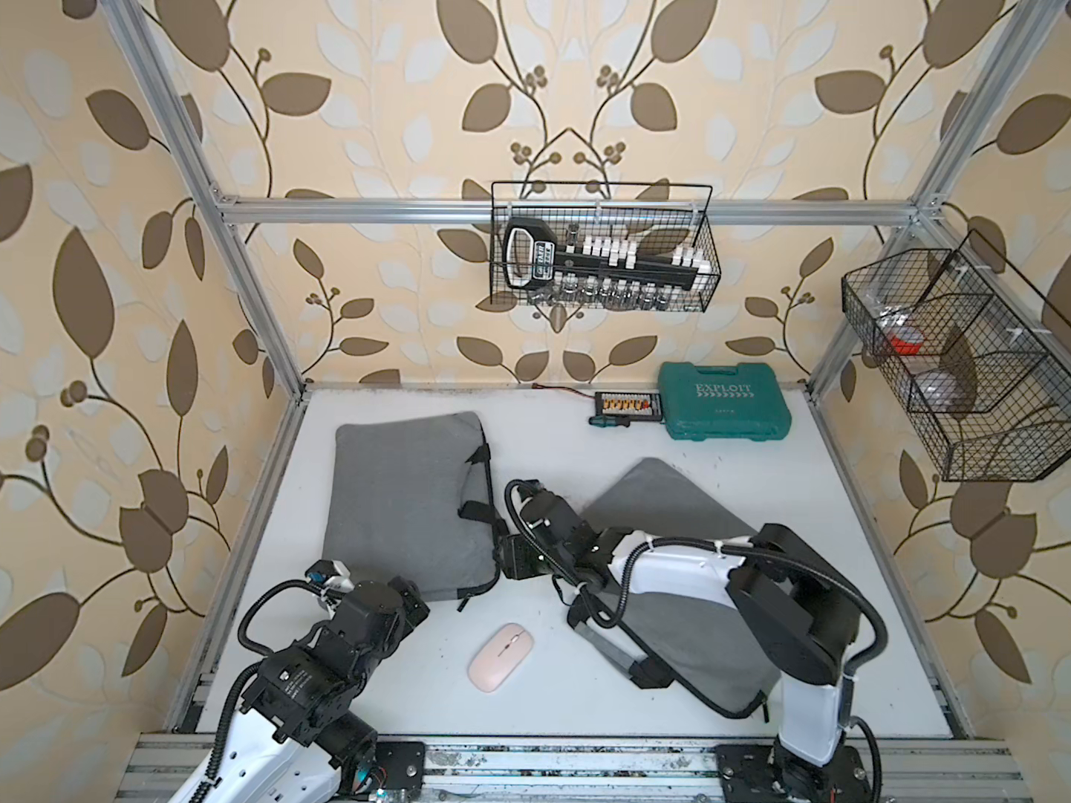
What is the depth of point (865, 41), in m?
0.765
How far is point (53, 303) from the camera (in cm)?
64.2
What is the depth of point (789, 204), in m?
0.929
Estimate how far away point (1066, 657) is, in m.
0.701
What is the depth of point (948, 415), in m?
0.877
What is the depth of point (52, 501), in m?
0.638
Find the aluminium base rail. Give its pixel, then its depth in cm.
(465, 778), 76.1 cm
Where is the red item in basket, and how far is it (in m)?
(905, 339), 0.824 m
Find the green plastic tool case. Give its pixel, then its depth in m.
(746, 402), 1.143 m
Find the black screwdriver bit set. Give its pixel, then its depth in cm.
(612, 408), 117.3 cm
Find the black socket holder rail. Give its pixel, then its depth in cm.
(532, 259), 86.8 cm
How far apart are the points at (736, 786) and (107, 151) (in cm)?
120.3
